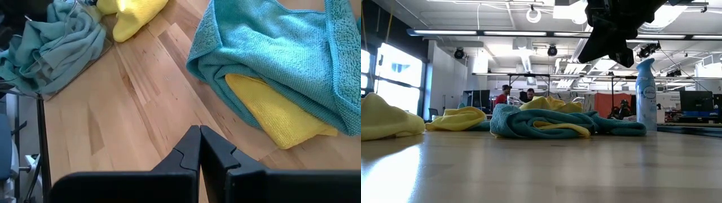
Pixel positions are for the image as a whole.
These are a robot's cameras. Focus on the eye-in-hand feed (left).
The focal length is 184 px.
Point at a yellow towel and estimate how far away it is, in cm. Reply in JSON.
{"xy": [277, 113], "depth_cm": 20.2}
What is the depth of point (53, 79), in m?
0.390
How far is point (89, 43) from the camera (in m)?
0.370
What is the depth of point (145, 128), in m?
0.295
